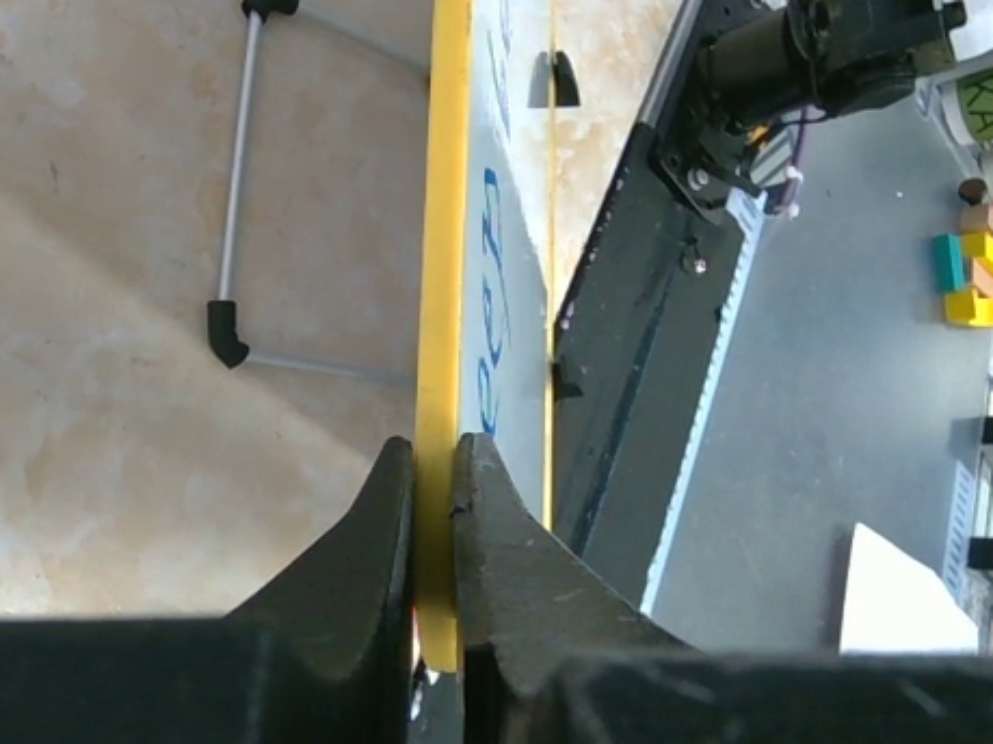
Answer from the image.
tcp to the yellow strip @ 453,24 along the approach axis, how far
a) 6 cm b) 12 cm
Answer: a
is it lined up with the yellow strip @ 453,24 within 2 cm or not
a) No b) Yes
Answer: a
